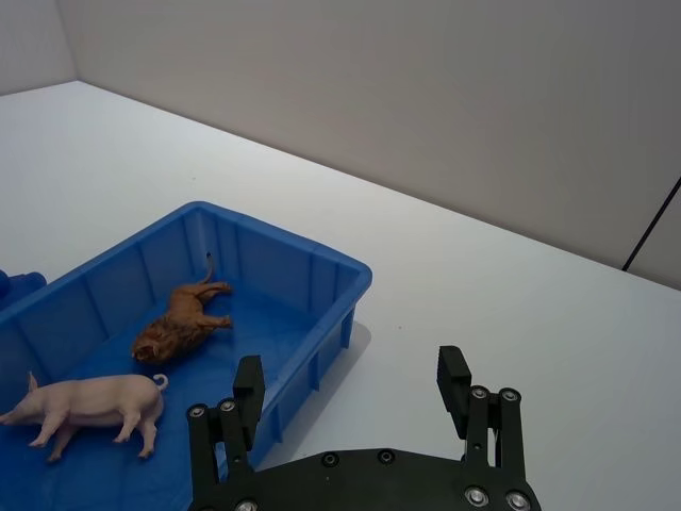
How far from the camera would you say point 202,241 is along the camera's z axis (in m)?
0.371

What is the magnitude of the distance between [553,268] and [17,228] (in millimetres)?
571

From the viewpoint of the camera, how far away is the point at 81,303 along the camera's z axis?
286 millimetres

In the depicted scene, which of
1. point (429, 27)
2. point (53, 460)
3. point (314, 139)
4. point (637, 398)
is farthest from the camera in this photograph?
point (314, 139)

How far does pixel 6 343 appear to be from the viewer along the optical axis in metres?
0.249

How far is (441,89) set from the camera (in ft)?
1.651

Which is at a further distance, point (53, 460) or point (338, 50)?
point (338, 50)

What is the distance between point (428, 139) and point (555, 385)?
1.090 ft

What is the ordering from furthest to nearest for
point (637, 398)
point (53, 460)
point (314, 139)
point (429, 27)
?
point (314, 139) > point (429, 27) > point (637, 398) > point (53, 460)

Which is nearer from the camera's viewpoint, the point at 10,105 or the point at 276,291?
the point at 276,291

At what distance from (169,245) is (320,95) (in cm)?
32.8

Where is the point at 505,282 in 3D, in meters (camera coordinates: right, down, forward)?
(0.167, 0.027, 0.427)

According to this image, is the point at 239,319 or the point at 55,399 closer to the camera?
the point at 55,399

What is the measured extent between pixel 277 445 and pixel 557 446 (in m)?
0.192

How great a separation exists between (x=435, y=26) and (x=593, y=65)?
0.559ft

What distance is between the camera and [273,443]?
10.58 inches

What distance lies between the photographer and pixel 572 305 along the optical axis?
1.337 feet

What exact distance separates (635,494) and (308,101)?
0.541m

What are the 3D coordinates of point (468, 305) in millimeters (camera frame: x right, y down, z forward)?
(119, 46, 395)

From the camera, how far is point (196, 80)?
0.660 m

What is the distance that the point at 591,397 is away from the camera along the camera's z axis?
1.060 feet

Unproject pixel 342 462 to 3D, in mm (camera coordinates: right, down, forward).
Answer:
(0, 54, 110)

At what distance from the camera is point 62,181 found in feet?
1.667
